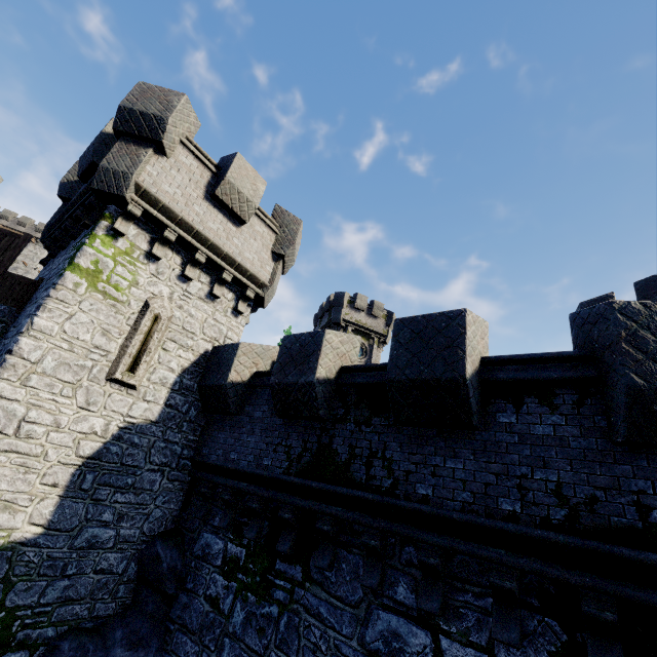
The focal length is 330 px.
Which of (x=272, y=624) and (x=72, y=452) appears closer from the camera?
(x=272, y=624)

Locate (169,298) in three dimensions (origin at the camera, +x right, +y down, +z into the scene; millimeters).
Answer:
(-4440, -848, 9195)

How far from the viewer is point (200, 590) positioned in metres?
7.46

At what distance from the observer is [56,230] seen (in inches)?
399

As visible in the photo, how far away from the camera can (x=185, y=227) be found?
934 cm

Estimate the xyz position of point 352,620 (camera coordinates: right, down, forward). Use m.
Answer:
(0.40, 4.82, 5.42)

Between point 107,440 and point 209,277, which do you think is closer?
point 107,440

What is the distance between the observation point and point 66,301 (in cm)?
731

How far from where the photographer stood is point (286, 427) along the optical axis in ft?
24.9

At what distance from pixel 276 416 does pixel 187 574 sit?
4.36 meters

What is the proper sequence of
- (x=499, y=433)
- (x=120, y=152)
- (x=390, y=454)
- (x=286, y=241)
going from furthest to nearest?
(x=286, y=241)
(x=120, y=152)
(x=390, y=454)
(x=499, y=433)

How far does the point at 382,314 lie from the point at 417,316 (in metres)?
31.6

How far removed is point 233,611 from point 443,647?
14.4ft

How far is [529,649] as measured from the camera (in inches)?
163

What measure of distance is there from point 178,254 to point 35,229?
65747 mm

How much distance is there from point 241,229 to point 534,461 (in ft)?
32.7

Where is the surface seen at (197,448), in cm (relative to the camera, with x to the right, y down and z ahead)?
(-366, 334, 919)

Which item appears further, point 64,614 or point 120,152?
point 120,152

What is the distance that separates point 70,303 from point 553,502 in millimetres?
9669

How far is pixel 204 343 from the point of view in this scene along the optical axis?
988 centimetres

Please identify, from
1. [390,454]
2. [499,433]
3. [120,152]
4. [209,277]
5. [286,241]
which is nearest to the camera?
[499,433]

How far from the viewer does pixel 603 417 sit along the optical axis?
4383 millimetres

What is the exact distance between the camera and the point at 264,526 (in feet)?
23.9
